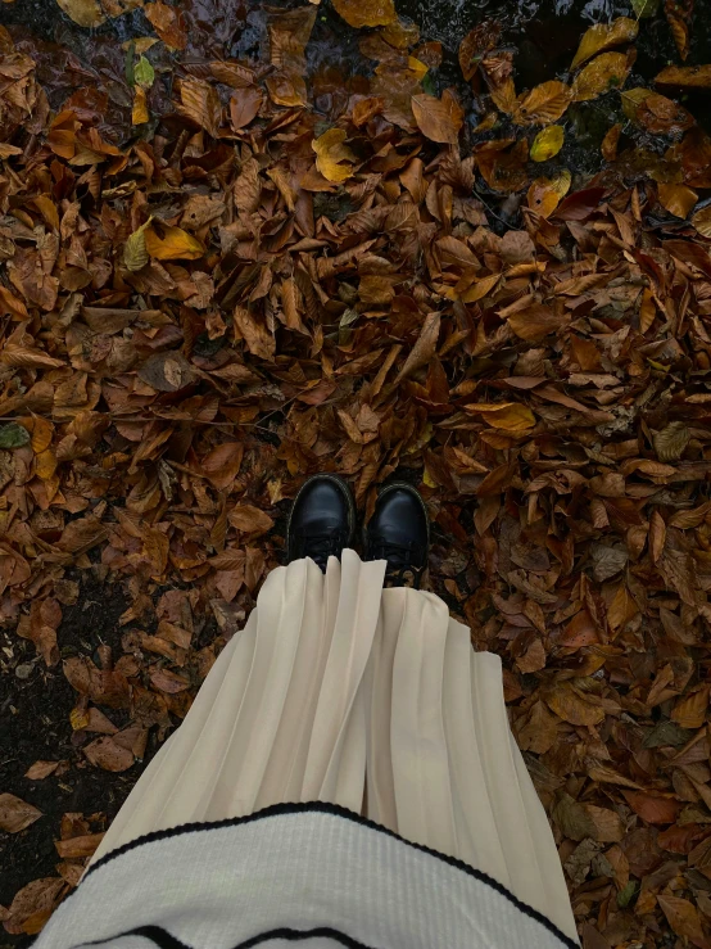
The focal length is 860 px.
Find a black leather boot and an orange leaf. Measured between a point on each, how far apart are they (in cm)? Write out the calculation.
Black leather boot: pixel (399, 534), depth ≈ 136.9 cm
Orange leaf: pixel (172, 244), depth ≈ 130.7 cm
Gap across the image ≈ 56.8 cm
Depth gap = 136.9 - 130.7 = 6.2 cm
Total distance = √(gap across the image² + depth gap²) = √(56.8² + 6.2²) = 57.1 cm
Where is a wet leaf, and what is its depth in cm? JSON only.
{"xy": [605, 39], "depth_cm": 138.8}
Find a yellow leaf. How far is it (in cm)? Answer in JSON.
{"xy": [505, 415], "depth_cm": 129.9}
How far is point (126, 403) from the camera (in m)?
1.326
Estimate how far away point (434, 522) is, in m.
1.400
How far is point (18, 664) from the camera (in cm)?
136.7
